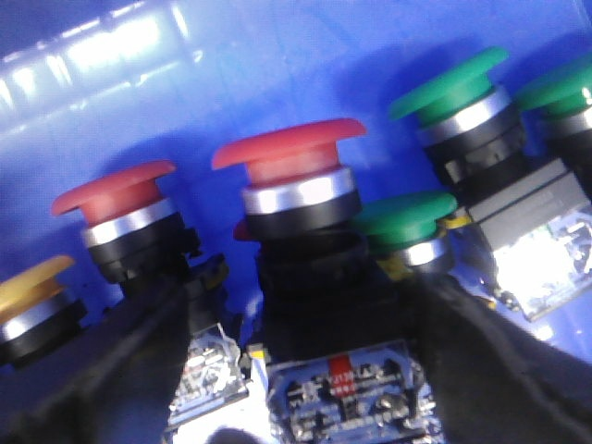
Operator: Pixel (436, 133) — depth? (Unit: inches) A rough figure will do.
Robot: 5 inches
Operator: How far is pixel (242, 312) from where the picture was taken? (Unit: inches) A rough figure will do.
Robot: 6 inches
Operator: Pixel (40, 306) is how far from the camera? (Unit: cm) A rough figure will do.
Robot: 13 centimeters
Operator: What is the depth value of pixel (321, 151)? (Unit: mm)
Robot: 104 millimeters
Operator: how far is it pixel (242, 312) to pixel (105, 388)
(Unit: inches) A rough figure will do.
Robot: 4 inches
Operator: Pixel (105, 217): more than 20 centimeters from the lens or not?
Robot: No
